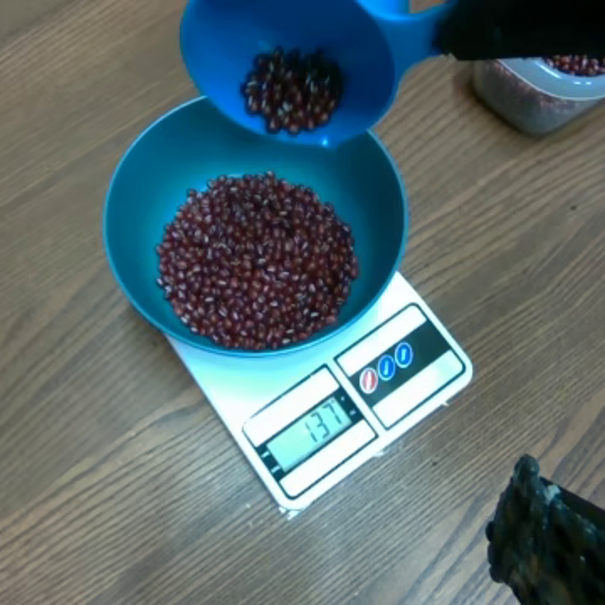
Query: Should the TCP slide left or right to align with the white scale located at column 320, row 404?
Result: right
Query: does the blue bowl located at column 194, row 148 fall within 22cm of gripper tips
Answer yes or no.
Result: No
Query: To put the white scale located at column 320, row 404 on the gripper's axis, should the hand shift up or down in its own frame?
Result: down
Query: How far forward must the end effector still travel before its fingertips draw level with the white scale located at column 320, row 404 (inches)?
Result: 8.3
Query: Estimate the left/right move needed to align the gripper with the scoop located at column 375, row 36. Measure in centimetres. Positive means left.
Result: -4.5
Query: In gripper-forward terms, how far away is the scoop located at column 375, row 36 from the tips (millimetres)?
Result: 136
